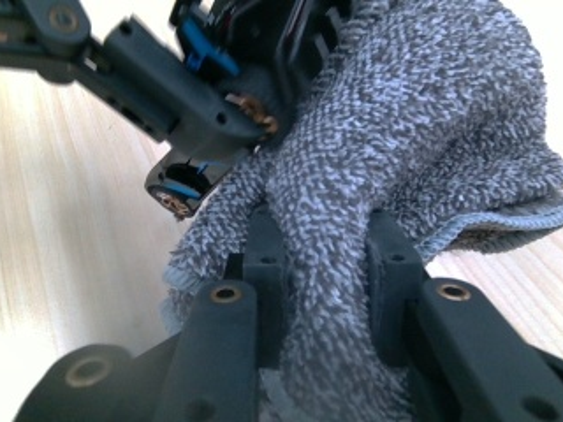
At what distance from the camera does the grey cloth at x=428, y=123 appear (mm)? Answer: It's 85 mm away.
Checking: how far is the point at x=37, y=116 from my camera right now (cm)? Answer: Depth: 29.0 cm.
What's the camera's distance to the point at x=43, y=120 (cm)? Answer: 28.7 cm.
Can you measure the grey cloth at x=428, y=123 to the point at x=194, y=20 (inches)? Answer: Approximately 2.7 in.
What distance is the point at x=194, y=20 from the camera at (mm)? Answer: Approximately 104 mm.
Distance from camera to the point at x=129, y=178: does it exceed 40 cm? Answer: Nope.
